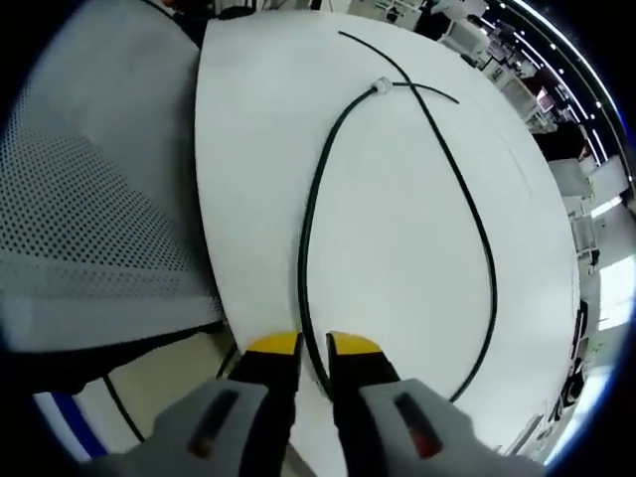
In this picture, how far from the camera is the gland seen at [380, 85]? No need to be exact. 210mm.
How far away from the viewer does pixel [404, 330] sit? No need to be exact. 142mm.
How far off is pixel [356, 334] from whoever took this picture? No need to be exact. 136mm.
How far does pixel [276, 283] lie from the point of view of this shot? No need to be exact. 137mm.
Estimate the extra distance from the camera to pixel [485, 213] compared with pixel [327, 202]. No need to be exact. 36mm.
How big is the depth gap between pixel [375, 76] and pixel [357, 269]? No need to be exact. 83mm.
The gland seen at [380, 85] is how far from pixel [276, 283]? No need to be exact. 265mm.
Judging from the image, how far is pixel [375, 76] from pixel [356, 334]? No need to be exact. 330mm.
